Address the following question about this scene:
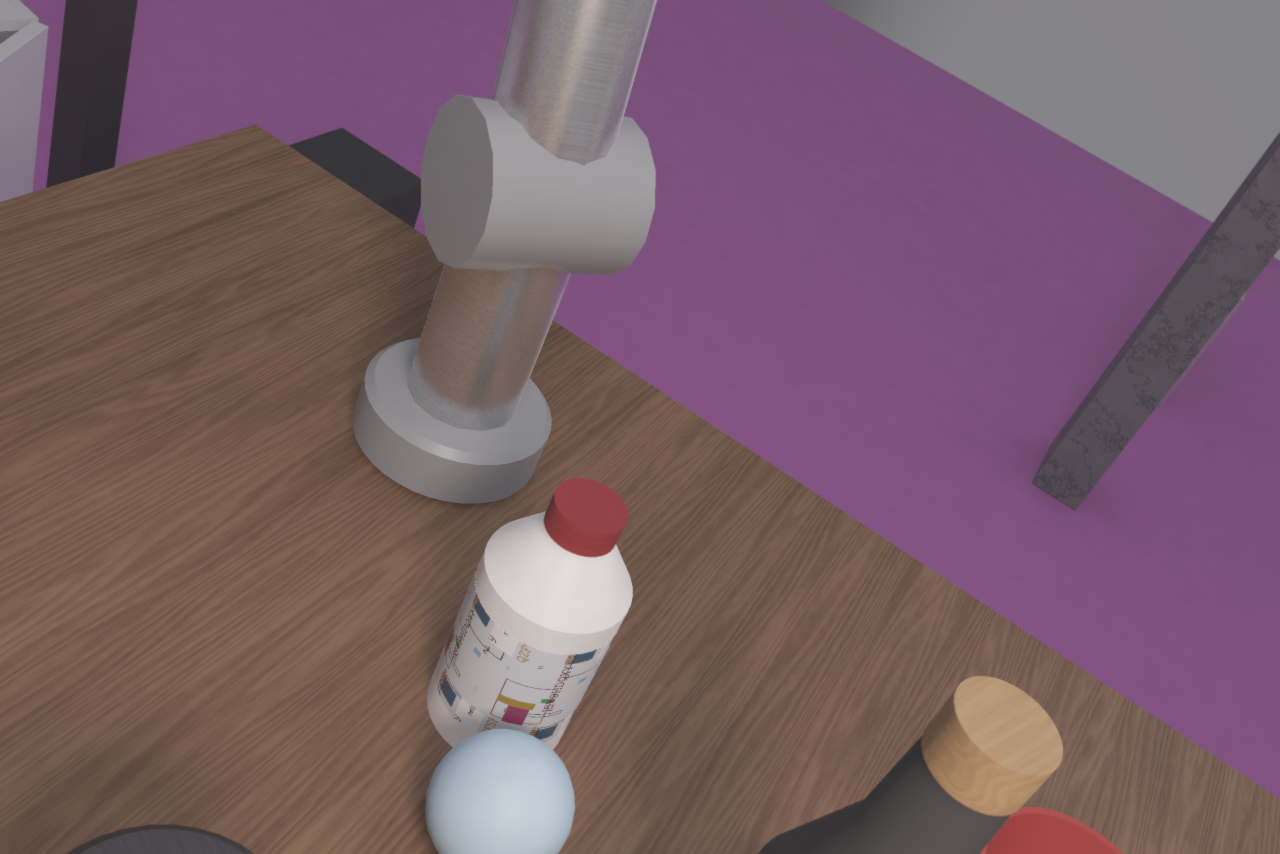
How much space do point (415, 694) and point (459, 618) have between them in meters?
0.05

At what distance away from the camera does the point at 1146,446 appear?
3025 millimetres

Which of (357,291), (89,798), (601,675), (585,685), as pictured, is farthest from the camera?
(357,291)

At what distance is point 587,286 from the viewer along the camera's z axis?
2.66 meters

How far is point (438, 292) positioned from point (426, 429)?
2.67 inches

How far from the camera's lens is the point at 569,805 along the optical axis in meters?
0.48

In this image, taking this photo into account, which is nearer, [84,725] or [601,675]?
[84,725]

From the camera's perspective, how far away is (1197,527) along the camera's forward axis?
282.0 cm

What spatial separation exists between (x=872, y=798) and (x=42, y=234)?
56.0 cm

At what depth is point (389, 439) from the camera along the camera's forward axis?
0.64 m

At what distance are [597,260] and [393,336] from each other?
19.3 cm

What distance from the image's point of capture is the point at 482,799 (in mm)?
467

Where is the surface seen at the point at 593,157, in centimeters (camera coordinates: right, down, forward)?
(-2.0, -11.8, 56.7)

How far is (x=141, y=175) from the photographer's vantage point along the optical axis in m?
0.77

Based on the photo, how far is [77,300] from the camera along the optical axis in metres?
0.67

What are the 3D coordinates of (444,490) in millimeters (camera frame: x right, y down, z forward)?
(-97, 32, 642)

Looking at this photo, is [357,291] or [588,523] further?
[357,291]
